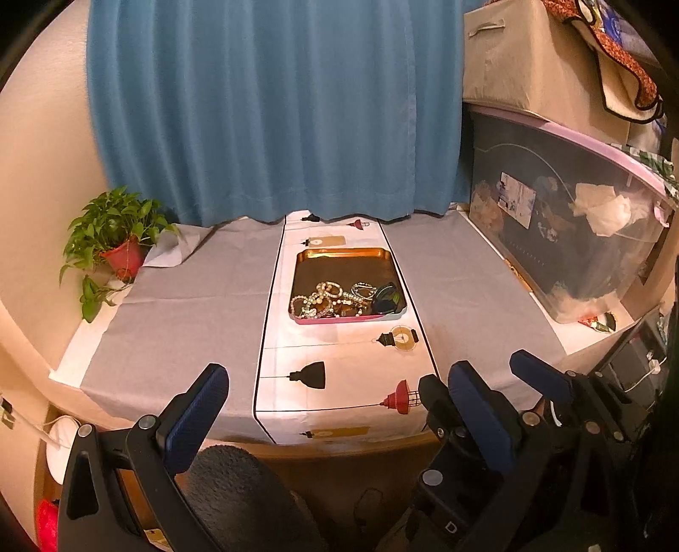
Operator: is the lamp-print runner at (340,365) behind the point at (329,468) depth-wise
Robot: No
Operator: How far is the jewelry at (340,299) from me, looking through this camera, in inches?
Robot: 22.8 inches
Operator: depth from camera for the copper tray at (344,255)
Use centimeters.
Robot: 71.8 centimeters
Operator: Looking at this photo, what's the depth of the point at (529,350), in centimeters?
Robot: 43.7 centimeters
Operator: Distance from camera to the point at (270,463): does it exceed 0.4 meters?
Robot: Yes
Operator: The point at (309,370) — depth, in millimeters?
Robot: 447 millimeters
